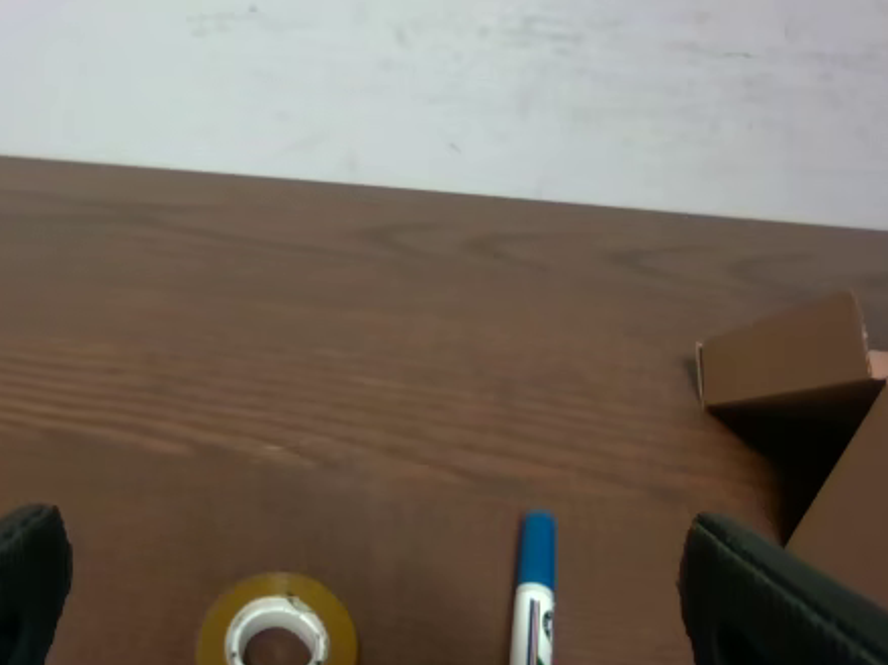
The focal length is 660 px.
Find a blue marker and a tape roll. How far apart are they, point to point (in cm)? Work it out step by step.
Blue marker: at (537, 571), depth: about 26.0 cm
Tape roll: at (276, 601), depth: about 23.9 cm
Difference in the image plane: about 10.1 cm
Depth difference = 26.0 - 23.9 = 2.1 cm
Total distance = sqrt(difference in the image plane^2 + depth difference^2) = sqrt(10.1^2 + 2.1^2) = 10.3 cm
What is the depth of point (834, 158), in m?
0.542
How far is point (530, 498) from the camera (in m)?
0.309
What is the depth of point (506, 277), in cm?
48.0
